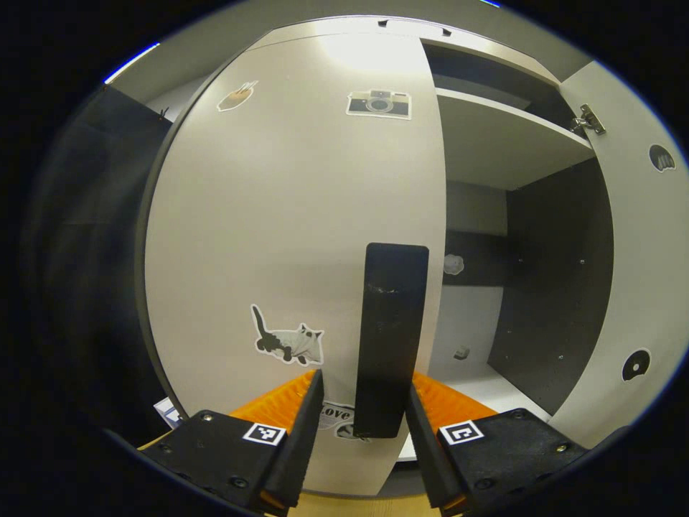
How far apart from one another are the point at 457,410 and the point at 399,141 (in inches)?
7.44

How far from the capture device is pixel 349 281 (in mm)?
144

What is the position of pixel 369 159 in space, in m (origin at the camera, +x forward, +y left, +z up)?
(0.142, -0.016, 0.076)

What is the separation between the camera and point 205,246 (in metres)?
0.154

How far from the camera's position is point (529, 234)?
327 mm

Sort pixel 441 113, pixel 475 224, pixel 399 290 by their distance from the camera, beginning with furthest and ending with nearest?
pixel 475 224
pixel 441 113
pixel 399 290

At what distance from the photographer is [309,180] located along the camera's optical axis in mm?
146

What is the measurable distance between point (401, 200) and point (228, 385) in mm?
223

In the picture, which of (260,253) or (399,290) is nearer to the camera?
(399,290)

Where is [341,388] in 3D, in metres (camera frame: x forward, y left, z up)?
(0.147, 0.004, -0.111)

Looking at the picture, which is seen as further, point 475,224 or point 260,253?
point 475,224

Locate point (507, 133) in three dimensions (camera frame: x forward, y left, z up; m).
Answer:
(0.189, -0.195, 0.177)

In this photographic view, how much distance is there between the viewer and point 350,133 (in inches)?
5.64

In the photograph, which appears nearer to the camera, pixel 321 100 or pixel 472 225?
pixel 321 100

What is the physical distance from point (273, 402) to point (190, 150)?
0.777ft

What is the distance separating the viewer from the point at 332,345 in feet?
0.479

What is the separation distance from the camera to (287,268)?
14.8 cm

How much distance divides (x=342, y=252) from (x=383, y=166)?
71 mm

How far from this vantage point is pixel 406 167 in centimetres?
13.9

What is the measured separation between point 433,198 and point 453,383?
1.427 ft

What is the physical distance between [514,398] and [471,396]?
3.53 inches

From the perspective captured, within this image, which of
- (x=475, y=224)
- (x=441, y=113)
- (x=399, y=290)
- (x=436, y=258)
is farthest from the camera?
(x=475, y=224)

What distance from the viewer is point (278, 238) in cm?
14.8
